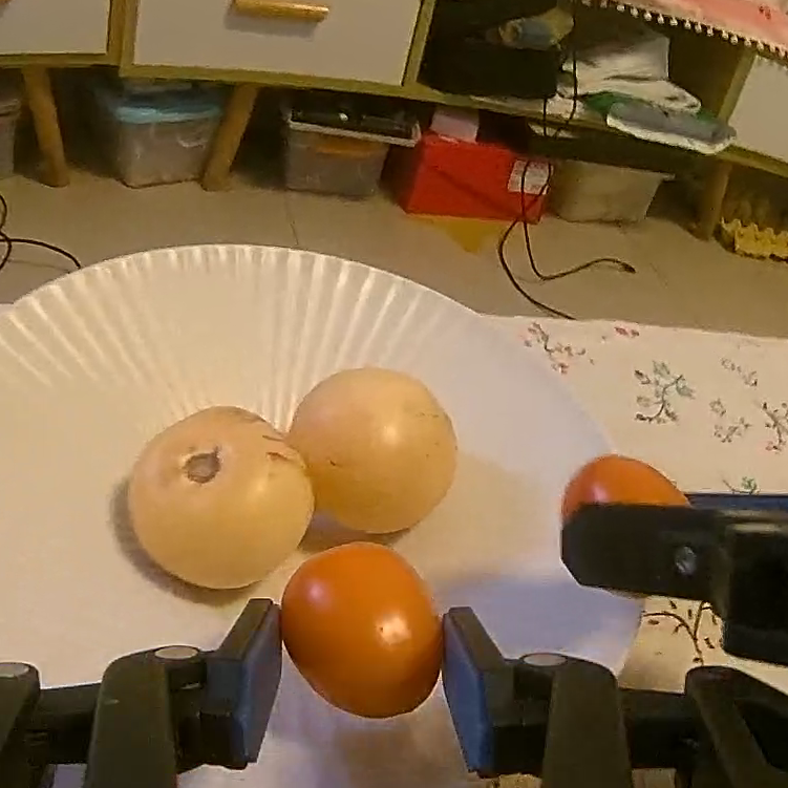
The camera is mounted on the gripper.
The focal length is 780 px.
Teleop here, how wide is the orange fruit so I can set the jaws?
Answer: 29 mm
Please compare the orange fruit and the white fluted plate and say which is nearer to the camera.
Answer: The orange fruit
Next, the distance between the white fluted plate at [48, 397] and the orange fruit at [363, 627].
Answer: 140 mm
